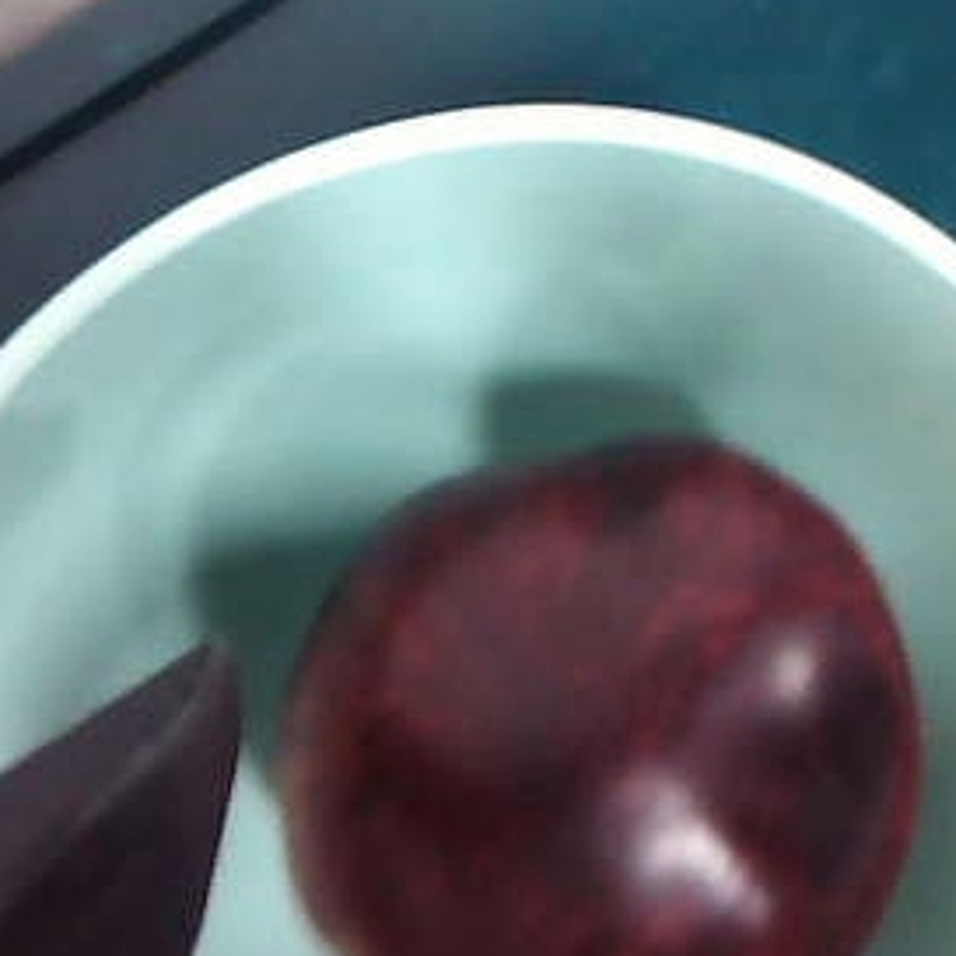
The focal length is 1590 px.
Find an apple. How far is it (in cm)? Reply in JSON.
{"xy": [600, 754], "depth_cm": 13.4}
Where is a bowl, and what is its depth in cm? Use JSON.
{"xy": [421, 299], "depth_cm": 16.9}
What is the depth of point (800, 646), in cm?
14.3
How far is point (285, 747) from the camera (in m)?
0.152
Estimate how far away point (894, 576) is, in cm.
17.5
